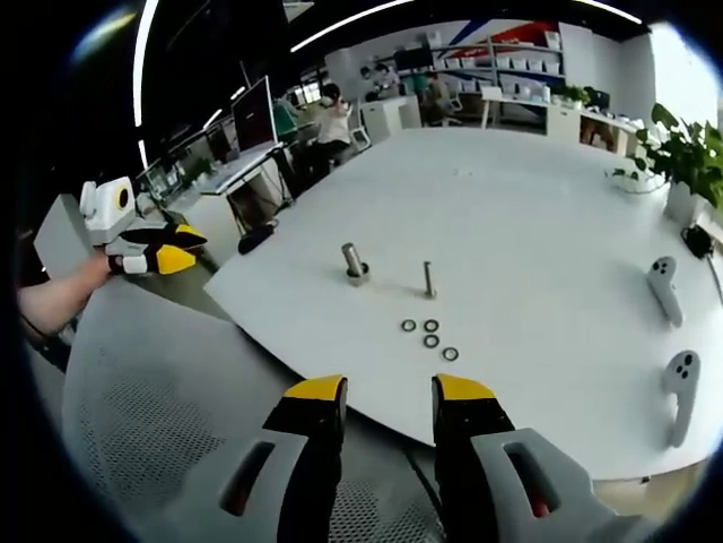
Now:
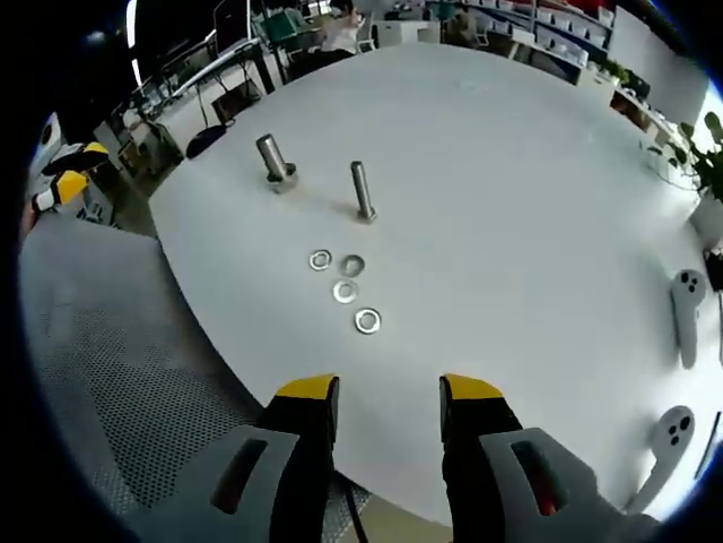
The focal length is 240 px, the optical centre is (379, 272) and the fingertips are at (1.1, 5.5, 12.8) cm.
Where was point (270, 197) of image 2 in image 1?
[350, 289]
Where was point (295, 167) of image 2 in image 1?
[367, 266]
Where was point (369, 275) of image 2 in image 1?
[445, 330]
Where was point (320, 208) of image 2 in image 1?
[396, 293]
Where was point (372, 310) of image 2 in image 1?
[451, 349]
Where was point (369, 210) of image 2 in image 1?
[433, 291]
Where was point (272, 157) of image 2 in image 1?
[354, 261]
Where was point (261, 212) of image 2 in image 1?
[346, 300]
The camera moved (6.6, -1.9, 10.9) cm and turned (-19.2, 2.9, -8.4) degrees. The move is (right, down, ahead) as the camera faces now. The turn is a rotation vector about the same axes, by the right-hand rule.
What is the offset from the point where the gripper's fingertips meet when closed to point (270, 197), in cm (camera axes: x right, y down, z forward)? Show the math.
In image 1: (350, 289)
Lens distortion: too large to triangulate
Estimated depth: about 24.1 cm
Right of the camera: about -12.3 cm
Down from the camera: about -8.4 cm
Offset = (right, down, depth) - fingertips = (-12.3, -8.4, 24.1) - (1.1, 5.5, 12.8) = (-13.4, -13.9, 11.3) cm
Between the fingers? no
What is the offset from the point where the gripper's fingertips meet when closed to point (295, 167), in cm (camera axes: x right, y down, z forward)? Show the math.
In image 1: (367, 266)
Lens distortion: too large to triangulate
Estimated depth: about 23.4 cm
Right of the camera: about -9.3 cm
Down from the camera: about -11.4 cm
Offset = (right, down, depth) - fingertips = (-9.3, -11.4, 23.4) - (1.1, 5.5, 12.8) = (-10.4, -16.9, 10.6) cm
Between the fingers? no
